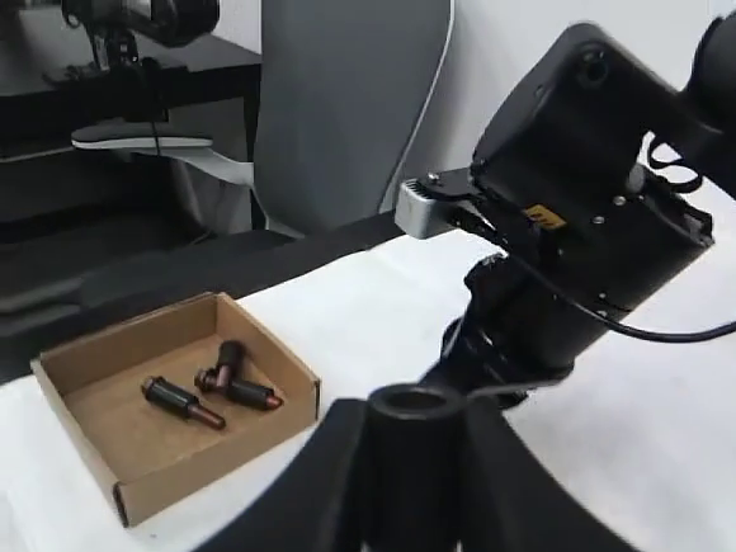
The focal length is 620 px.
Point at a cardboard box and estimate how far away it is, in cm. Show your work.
Position in the image: (150, 457)
Endpoints: (76, 446), (272, 336)
Size in the image = √((272 - 76)² + (446 - 336)²) = 225 px
Physical size ≈ 15.3 cm
Distance = focal length · physical size / size in the image = 620 · 15.3 / 225 = 42.2 cm
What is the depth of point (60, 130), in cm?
118.2
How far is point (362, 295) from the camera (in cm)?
63.1
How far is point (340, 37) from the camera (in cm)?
107.6
